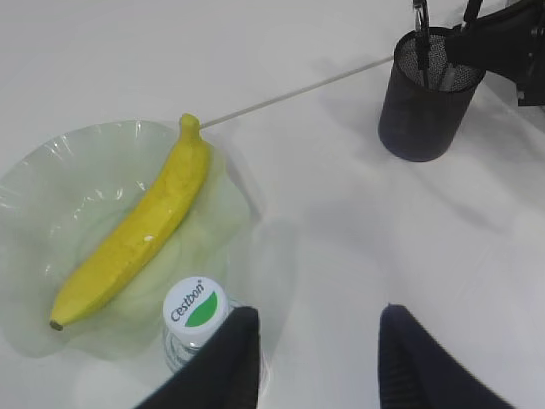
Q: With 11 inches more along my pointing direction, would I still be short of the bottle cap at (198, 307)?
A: No
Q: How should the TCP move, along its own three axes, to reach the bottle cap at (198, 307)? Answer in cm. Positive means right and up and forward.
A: [-5.9, -5.9, 11.1]
